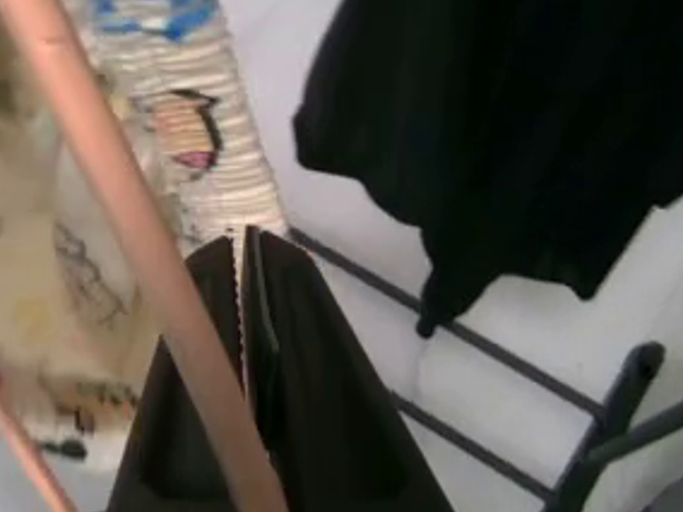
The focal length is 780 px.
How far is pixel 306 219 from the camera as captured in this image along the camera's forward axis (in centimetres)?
126.5

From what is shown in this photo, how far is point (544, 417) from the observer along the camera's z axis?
45.94 inches

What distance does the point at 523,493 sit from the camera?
43.93 inches

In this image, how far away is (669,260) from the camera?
129.2 cm

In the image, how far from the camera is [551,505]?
1.103 m

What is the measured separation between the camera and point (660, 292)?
1.267 m

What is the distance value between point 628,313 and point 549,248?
558 mm

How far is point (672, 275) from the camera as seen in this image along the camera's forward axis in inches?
50.45

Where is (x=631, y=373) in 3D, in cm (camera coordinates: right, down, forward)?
(39.6, 16.7, 118.7)

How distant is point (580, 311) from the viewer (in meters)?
1.242

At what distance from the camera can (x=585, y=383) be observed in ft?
3.914

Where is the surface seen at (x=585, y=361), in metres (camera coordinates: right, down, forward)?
(0.342, 0.154, 1.208)

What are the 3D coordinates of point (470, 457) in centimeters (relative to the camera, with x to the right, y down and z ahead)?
(17.2, 28.1, 112.9)
